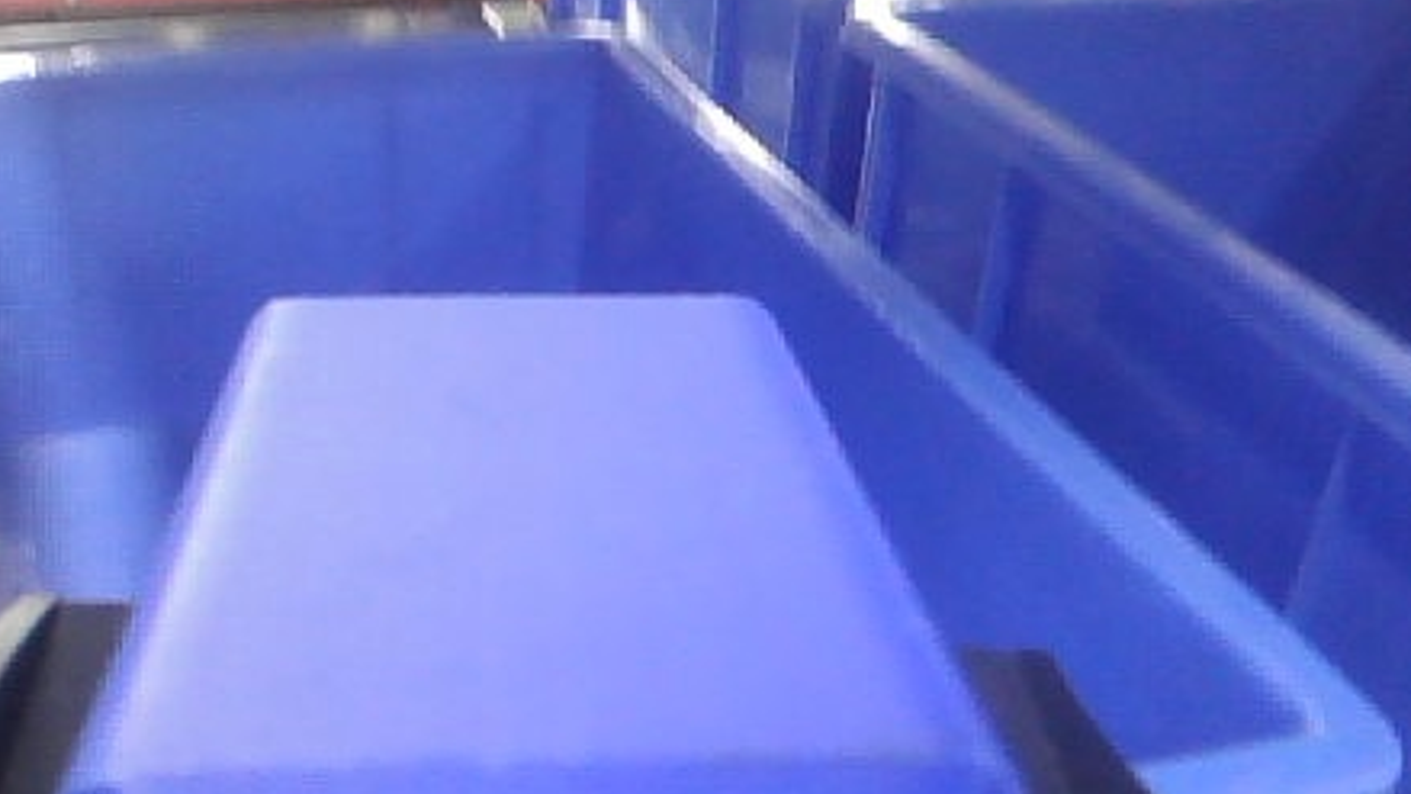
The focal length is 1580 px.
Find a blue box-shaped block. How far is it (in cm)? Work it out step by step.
Position in the image: (544, 776)
Edges: (75, 766), (1004, 766)
Apparent size = 1004 − 75 = 929 px
Physical size ≈ 4.3 cm
Depth = focal length × physical size / apparent size = 1580 × 4.3 / 929 = 7.3 cm
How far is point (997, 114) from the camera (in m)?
0.614
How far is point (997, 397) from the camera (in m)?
0.438
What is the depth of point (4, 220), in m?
0.660
